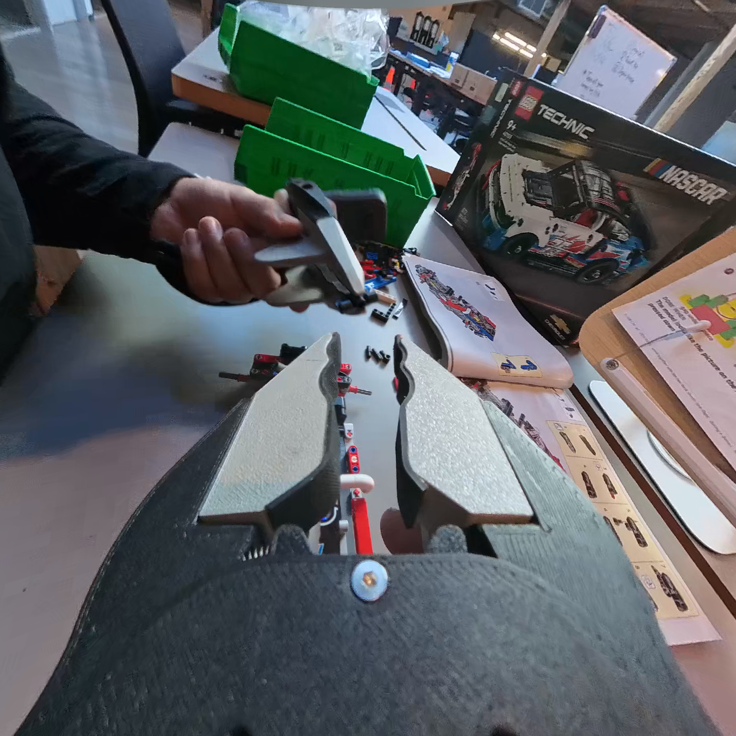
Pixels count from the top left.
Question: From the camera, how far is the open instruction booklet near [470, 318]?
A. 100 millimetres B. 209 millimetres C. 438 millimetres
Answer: C. 438 millimetres

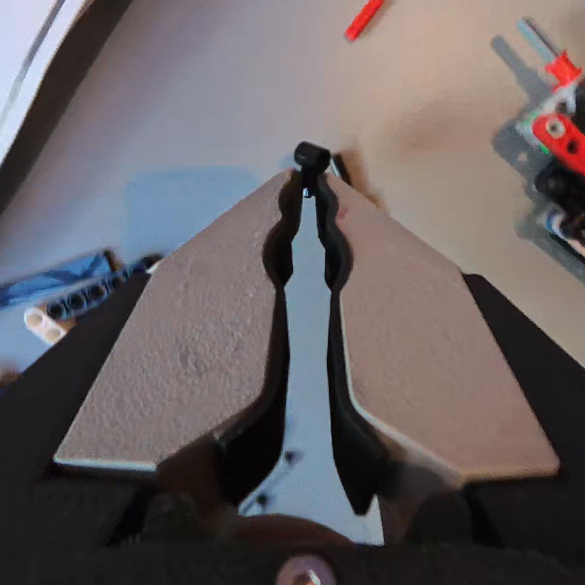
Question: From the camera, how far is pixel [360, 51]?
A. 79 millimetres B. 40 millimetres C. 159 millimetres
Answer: C. 159 millimetres

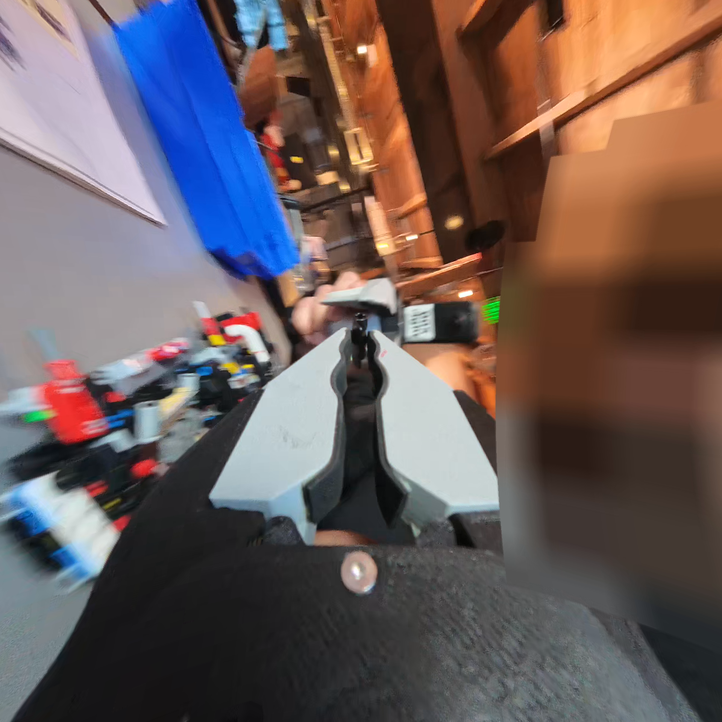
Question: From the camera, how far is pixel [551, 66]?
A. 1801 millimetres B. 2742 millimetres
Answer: B. 2742 millimetres

